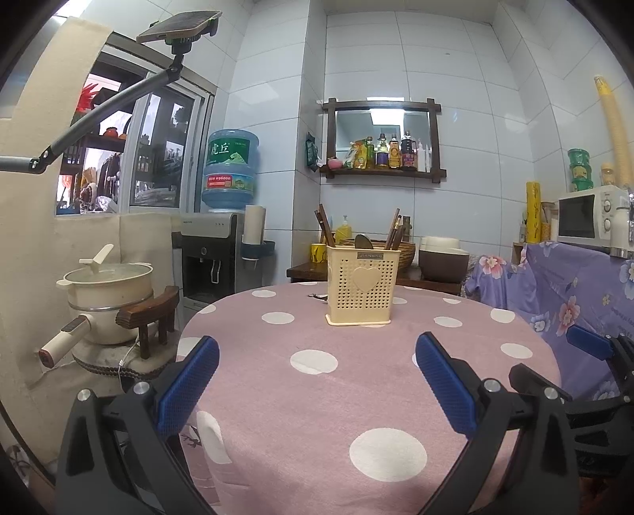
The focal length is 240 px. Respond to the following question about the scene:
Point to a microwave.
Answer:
[590, 214]

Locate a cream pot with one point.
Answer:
(109, 289)

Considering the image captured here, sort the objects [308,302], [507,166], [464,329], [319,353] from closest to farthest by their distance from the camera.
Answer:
1. [319,353]
2. [464,329]
3. [308,302]
4. [507,166]

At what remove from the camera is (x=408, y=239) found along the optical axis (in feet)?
4.322

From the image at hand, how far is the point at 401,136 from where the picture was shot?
130.6cm

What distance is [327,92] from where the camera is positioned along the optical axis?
1.408 m

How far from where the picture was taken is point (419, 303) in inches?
25.38

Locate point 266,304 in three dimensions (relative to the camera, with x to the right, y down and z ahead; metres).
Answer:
(-0.129, 0.094, 0.593)

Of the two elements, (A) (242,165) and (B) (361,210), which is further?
(B) (361,210)

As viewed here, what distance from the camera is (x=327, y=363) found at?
0.331 metres

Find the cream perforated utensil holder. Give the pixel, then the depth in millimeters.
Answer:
(360, 289), 472 millimeters

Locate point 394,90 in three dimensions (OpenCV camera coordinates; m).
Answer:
(0.517, -1.188, 1.269)

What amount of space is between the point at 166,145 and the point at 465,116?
181.4 centimetres

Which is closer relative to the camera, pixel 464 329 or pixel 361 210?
pixel 464 329

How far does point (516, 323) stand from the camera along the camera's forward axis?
0.441 metres

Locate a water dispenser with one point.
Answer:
(210, 254)

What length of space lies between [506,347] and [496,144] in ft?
4.819

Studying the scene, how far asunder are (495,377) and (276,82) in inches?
61.60

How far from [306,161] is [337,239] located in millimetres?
488

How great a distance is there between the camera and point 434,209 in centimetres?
132.5

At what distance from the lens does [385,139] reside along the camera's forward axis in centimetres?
129.4
